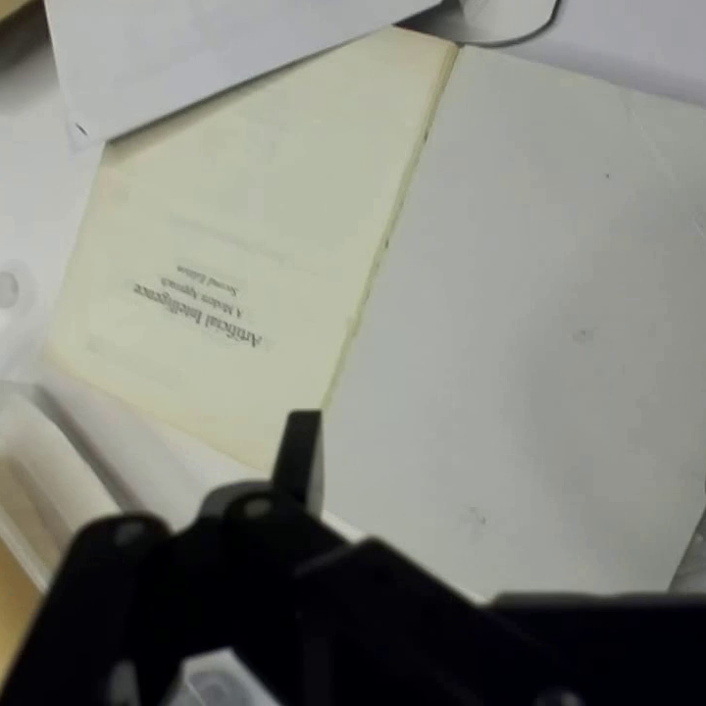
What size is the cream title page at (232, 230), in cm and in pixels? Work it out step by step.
Actual span ≈ 20.6 cm
Endpoints: (162, 422), (294, 66)
Span in the image = √((294 − 162)² + (422 − 66)²) = 380 px
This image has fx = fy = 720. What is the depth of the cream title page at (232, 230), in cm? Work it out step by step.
Depth = focal length × actual span ÷ span in the image = 720 × 20.6 ÷ 380 = 39.0 cm
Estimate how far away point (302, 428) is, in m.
0.148
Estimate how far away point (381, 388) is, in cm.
35.7
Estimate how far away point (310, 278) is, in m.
0.374
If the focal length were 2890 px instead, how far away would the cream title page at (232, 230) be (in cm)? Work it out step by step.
Depth = focal length × actual span ÷ span in the image = 2890 × 20.6 ÷ 380 = 156.7 cm
